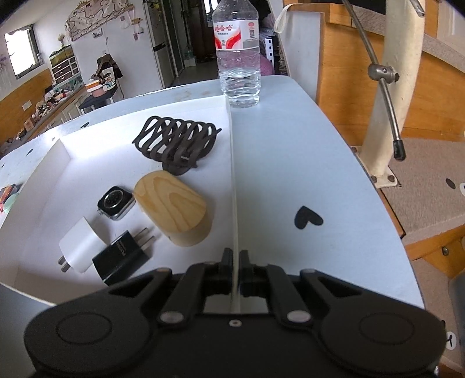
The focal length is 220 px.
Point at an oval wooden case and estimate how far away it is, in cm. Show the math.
Position in the image: (174, 209)
Opposite edges: (154, 224), (193, 189)
Apparent size = √((193 - 154)² + (224 - 189)²) = 52 px
True size ≈ 4.6 cm
Distance from the camera = focal length · true size / apparent size = 220 · 4.6 / 52 = 19.5 cm
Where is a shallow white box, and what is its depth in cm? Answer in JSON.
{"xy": [232, 174], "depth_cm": 23.4}
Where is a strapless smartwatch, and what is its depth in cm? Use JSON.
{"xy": [116, 202], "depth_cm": 20.7}
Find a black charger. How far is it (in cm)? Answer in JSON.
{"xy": [125, 259], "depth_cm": 15.2}
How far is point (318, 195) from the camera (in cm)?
20.6
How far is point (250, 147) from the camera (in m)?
0.27
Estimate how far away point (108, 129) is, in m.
0.28
